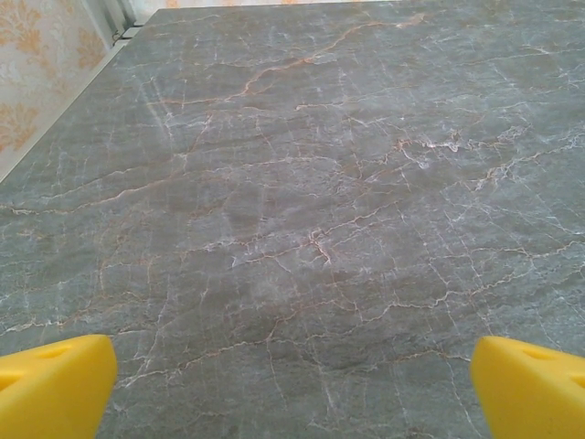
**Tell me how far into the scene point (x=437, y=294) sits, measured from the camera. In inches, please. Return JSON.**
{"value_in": 6.5}

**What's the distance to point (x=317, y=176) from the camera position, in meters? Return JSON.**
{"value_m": 0.220}

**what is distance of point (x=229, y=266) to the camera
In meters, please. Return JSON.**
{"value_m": 0.187}

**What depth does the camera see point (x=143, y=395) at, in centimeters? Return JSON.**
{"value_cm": 15.2}

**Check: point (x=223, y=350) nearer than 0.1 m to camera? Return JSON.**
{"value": false}

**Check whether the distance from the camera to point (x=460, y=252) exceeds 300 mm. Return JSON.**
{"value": false}

